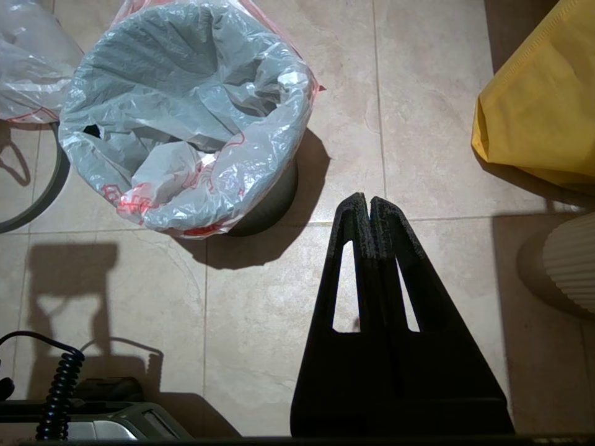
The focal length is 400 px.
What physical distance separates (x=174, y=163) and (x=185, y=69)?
13.1cm

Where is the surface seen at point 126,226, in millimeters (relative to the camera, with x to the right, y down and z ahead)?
(-291, 5, 707)

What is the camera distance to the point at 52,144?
744mm

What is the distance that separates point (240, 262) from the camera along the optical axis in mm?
676

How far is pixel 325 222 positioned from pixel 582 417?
1.702 ft

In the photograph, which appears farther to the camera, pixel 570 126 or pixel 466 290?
pixel 466 290

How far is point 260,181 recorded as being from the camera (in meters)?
0.421

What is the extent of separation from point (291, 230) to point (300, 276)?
0.080 meters

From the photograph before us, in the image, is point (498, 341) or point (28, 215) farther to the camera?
point (28, 215)

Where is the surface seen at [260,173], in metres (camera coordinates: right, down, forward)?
(-0.039, -0.053, 0.421)

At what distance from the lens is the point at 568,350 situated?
59.7cm

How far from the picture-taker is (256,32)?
45.3 centimetres

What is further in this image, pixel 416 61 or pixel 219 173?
pixel 416 61

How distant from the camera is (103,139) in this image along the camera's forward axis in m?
0.467

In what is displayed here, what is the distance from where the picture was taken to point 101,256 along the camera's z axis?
701 mm

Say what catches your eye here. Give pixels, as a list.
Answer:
- bin (271, 204)

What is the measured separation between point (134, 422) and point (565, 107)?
62.4 centimetres

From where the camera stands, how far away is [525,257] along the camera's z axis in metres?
0.607
